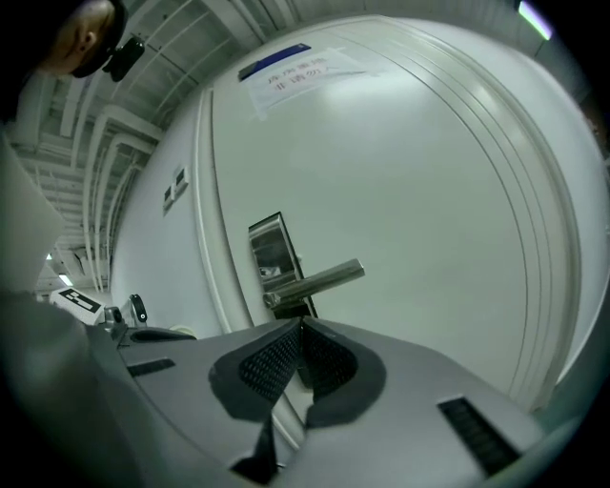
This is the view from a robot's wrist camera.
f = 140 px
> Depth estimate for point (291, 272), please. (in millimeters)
About 223mm
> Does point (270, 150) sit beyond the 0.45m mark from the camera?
No
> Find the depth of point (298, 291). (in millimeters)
About 158mm
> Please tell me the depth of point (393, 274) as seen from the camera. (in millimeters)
About 189mm
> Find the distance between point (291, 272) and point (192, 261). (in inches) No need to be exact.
About 13in
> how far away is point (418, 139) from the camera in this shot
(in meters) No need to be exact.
About 0.18m
